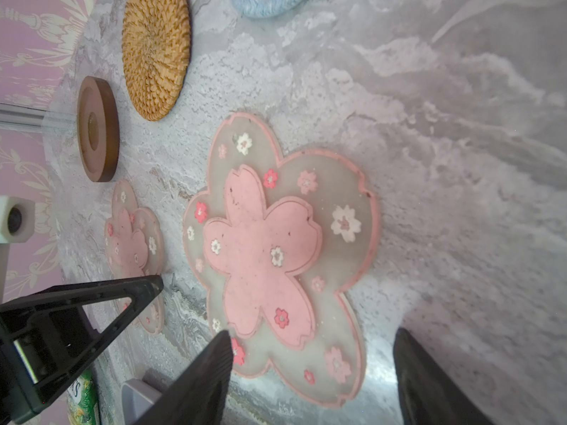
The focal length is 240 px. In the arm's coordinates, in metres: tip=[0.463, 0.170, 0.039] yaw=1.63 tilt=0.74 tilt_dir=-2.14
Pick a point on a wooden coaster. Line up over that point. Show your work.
Wooden coaster: pixel (96, 128)
Spot straight below the gripper: (334, 320)
Error right in the image ≈ -0.306 m
Error up in the image ≈ 0.123 m
Image right, in the arm's axes = (cos(yaw), sin(yaw)) = (cos(1.63), sin(1.63)) = (-0.059, 0.998)
Image up, in the arm's axes = (-sin(yaw), cos(yaw)) = (-0.998, -0.059)
Move = error right × image right + error up × image up = -0.306 × (-0.059, 0.998) + 0.123 × (-0.998, -0.059) = (-0.105, -0.313) m
New position = tip + move = (0.463, 0.170) + (-0.105, -0.313) = (0.358, -0.143) m
Distance to move = √((-0.105)² + (-0.313)²) = 0.330 m
Lined up before the move (within 0.02 m)? 0.330 ≥ 0.02, so no
